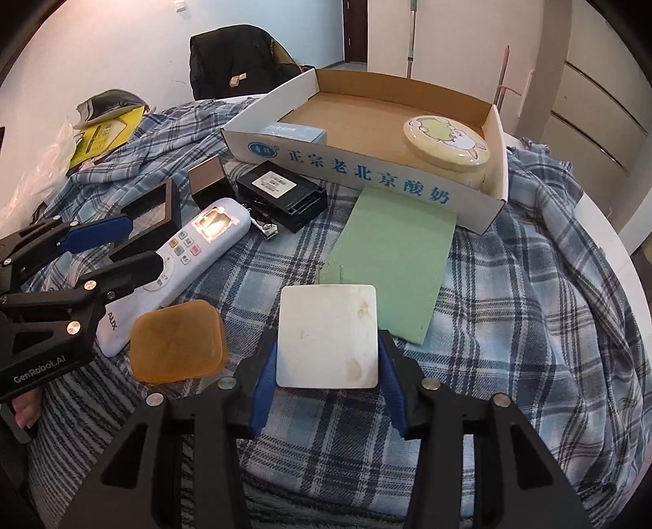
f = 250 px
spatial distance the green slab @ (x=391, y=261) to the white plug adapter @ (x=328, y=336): 64 millimetres.
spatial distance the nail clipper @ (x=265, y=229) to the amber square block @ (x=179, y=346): 90 millimetres.
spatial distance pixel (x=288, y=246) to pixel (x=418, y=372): 115 millimetres.
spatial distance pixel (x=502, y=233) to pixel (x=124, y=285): 254 millimetres.
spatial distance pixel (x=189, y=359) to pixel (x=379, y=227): 137 millimetres.
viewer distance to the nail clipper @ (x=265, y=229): 159 millimetres.
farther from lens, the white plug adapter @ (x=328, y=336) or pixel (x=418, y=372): The white plug adapter @ (x=328, y=336).
